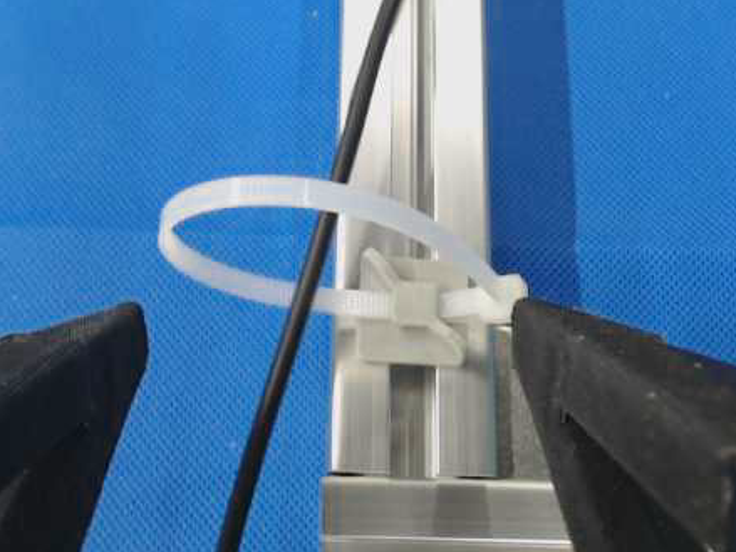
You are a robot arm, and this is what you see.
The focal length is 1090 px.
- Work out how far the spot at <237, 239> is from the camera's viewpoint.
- About 242 mm
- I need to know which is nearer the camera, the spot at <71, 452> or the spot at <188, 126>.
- The spot at <71, 452>
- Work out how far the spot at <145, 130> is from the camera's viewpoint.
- About 253 mm
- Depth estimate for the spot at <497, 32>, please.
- About 263 mm
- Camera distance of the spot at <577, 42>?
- About 262 mm
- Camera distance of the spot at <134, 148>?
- About 252 mm
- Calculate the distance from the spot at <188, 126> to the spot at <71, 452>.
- About 136 mm
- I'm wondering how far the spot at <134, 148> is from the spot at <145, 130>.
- About 5 mm
